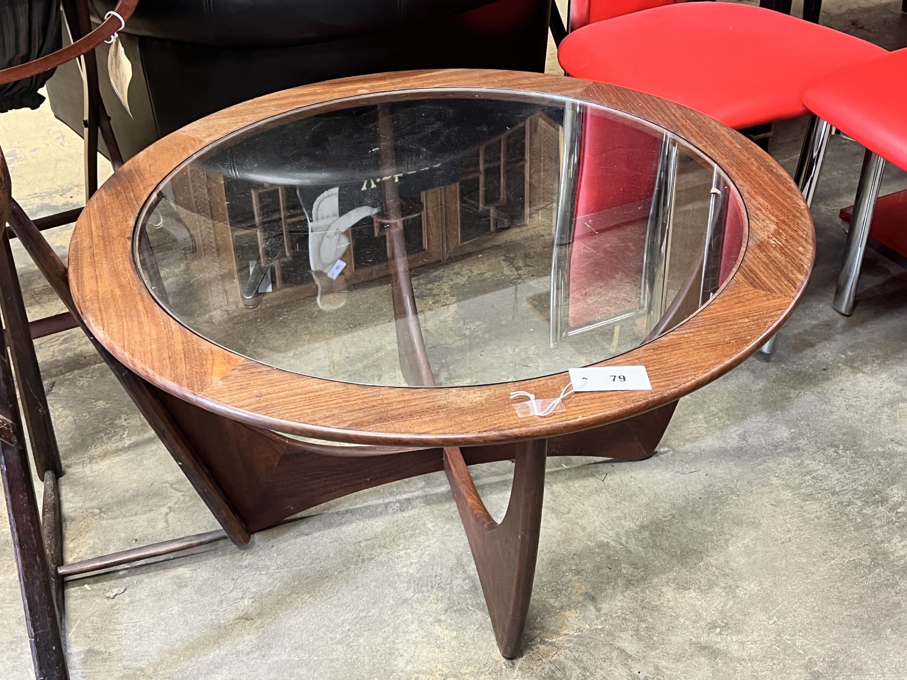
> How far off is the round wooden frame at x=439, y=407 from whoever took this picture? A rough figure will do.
1.3 metres
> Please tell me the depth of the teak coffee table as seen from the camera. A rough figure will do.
1.5 metres
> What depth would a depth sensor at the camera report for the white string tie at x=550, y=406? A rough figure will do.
1.3 metres
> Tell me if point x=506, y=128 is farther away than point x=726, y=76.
No
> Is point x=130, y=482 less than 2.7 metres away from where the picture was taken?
Yes
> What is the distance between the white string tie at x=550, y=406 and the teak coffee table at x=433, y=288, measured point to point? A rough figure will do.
0.3 metres
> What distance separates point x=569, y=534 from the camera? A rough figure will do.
1.8 metres
